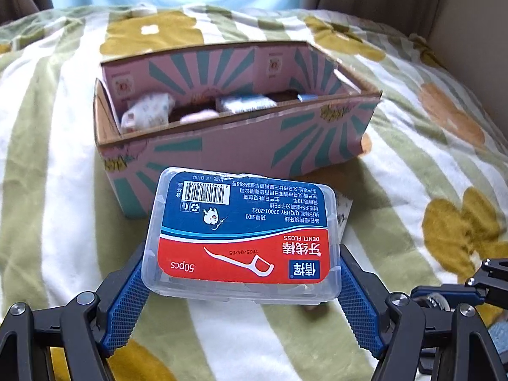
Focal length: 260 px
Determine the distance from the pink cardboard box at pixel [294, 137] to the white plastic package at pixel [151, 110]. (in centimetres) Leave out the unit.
17.3
